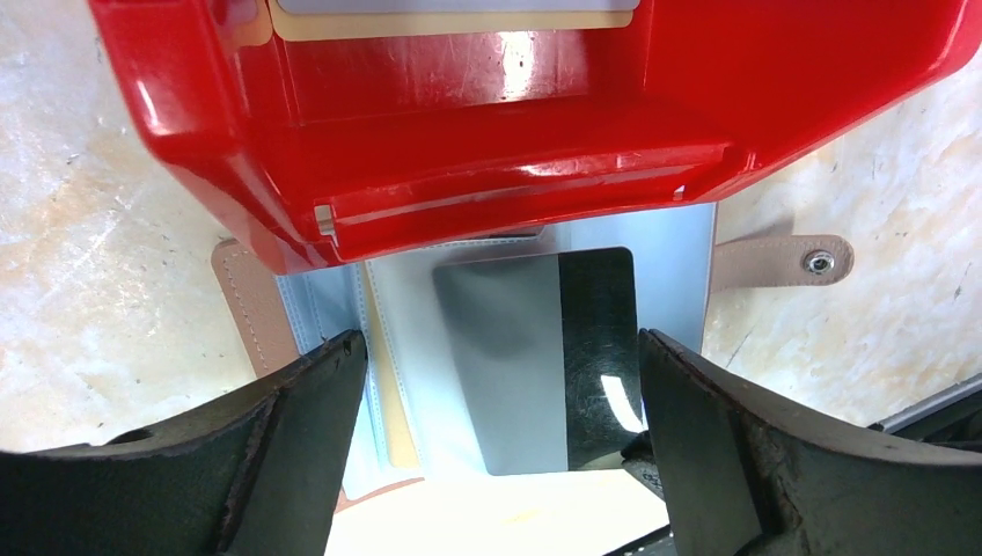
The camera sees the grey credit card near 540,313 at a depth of 14.6 centimeters.
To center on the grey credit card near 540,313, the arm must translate right.
